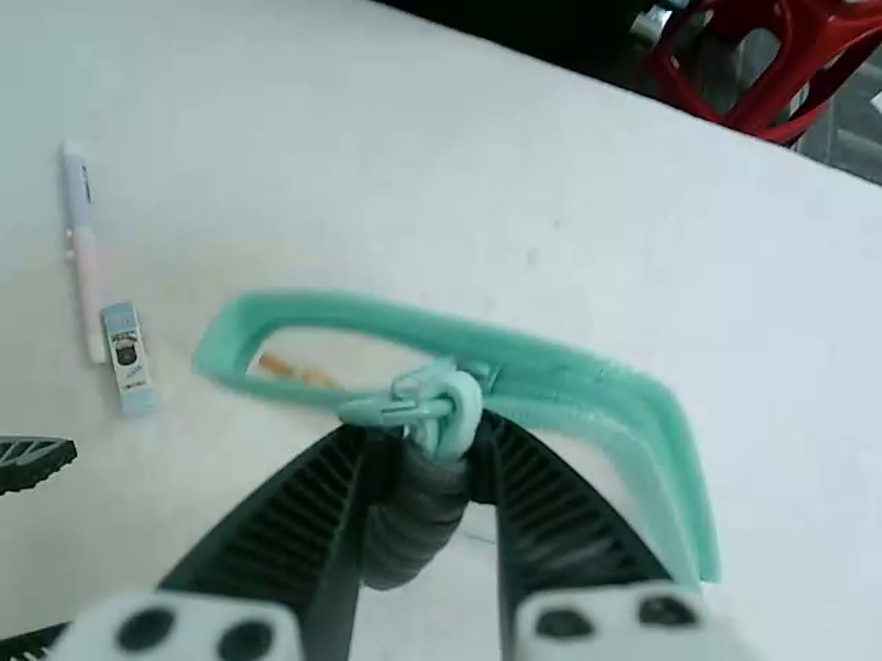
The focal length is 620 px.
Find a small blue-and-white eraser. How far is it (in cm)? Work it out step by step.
Position in the image: (120, 317)
Opposite edges: (117, 303), (141, 414)
Size in the image = √((141 − 117)² + (414 − 303)²) = 114 px
Real size ≈ 6.2 cm
Distance = focal length × real size ÷ size in the image = 620 × 6.2 ÷ 114 = 33.7 cm
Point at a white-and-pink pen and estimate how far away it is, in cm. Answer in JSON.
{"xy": [77, 193], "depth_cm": 35.5}
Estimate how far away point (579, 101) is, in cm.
42.9
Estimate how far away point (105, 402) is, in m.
0.33
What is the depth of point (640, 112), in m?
0.43
